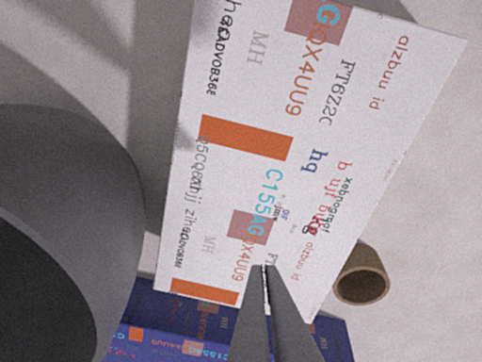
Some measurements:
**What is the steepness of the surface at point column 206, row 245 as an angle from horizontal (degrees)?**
about 0°

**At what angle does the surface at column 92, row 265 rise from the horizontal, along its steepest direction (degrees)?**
about 90°

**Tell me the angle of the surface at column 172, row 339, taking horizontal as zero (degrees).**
about 1°

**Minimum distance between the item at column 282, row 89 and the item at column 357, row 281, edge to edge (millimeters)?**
about 12 millimetres

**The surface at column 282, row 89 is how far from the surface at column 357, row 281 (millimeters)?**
about 182 millimetres

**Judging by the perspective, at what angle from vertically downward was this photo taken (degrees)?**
about 30°

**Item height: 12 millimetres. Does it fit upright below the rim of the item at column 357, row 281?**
yes

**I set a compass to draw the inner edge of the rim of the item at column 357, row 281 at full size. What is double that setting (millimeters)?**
about 34 millimetres

